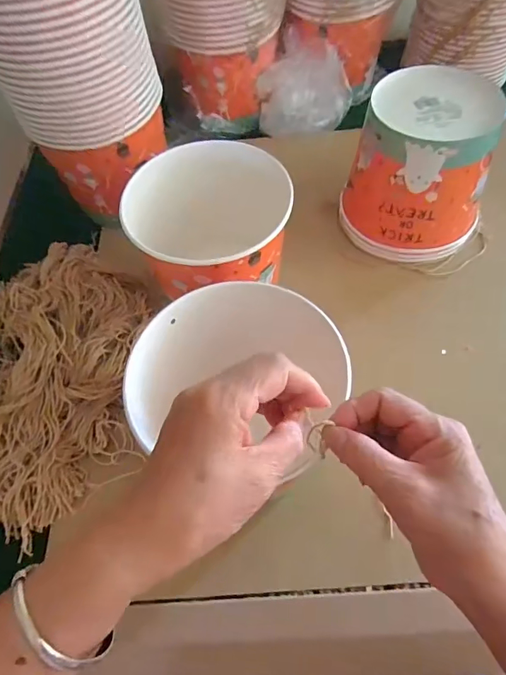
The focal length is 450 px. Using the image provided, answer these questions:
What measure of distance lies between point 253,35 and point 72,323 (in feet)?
1.417

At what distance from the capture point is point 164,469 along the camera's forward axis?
0.723 feet

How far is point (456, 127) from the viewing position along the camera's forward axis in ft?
1.415

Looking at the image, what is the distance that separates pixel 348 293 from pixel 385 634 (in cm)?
59.9

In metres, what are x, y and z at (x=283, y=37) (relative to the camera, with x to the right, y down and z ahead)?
(0.043, -0.421, 0.628)

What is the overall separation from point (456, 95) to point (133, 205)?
0.347 metres

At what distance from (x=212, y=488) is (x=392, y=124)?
1.276 ft

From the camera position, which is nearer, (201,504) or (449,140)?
(201,504)

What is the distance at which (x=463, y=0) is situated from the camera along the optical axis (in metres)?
0.613

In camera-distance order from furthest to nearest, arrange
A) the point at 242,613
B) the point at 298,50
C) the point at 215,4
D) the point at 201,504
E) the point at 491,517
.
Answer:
1. the point at 298,50
2. the point at 215,4
3. the point at 242,613
4. the point at 491,517
5. the point at 201,504

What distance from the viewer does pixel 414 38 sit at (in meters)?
0.699

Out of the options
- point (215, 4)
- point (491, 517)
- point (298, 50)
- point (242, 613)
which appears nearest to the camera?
point (491, 517)

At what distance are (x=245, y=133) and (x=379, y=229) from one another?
0.299 metres

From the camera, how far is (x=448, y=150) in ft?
1.388

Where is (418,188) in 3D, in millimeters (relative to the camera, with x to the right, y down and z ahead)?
(167, -151, 453)

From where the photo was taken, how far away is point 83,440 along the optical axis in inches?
16.78

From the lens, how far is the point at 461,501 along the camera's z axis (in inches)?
9.31

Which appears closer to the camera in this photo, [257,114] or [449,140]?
[449,140]

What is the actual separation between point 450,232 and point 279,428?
0.376 metres

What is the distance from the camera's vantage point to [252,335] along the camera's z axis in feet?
1.185

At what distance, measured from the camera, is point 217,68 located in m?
0.616

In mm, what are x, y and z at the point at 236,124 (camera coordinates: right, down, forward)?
(-24, -323, 681)

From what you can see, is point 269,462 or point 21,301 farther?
point 21,301
